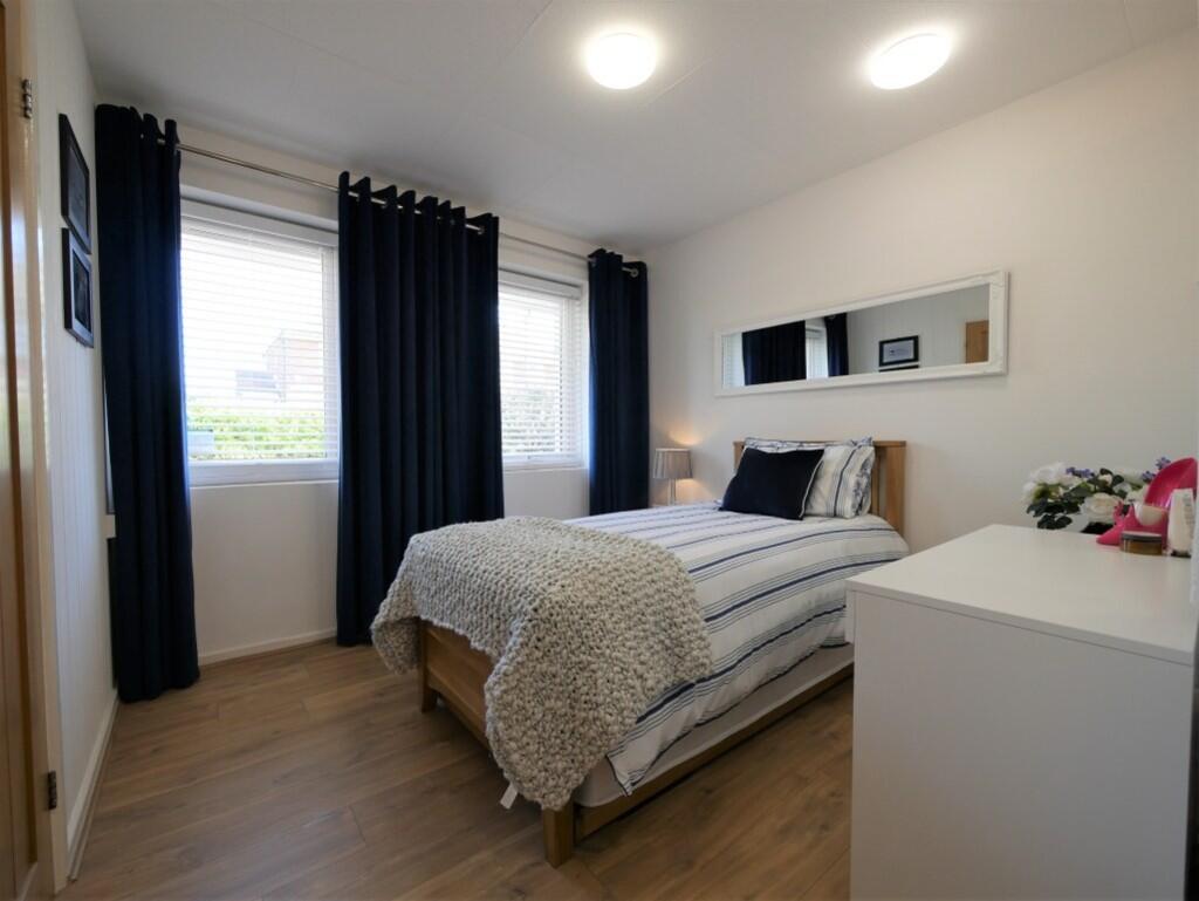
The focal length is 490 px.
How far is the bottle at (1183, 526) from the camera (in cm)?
109.6
